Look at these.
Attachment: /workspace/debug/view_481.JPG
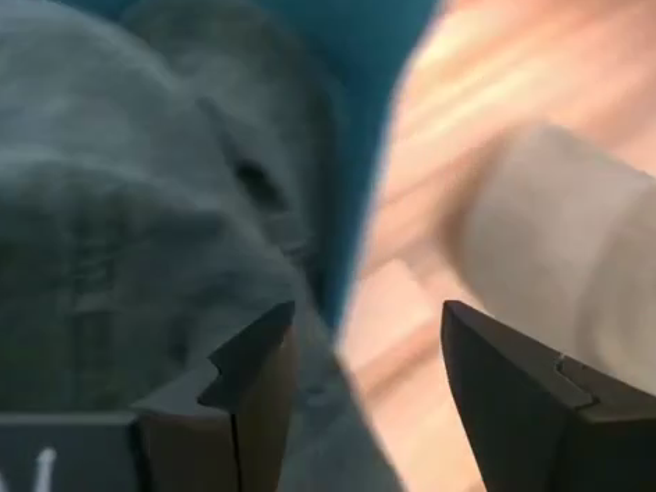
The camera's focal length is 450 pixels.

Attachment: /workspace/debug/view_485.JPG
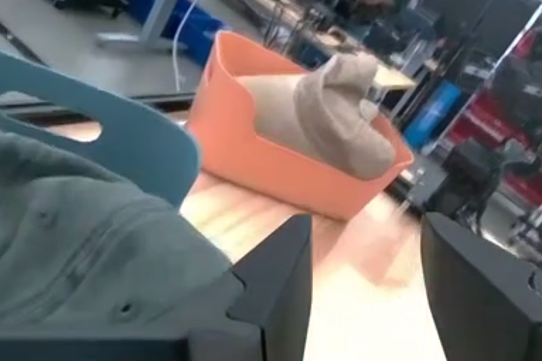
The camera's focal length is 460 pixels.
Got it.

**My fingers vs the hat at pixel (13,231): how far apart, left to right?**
Should be 0.14 metres to the left.

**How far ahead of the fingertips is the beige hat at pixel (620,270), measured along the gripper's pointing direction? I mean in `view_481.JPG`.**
Approximately 0.12 metres.

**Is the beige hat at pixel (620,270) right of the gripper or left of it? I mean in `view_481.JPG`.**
That's right.

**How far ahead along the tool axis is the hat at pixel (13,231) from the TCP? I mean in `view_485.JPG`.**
0.07 metres in the pointing direction.

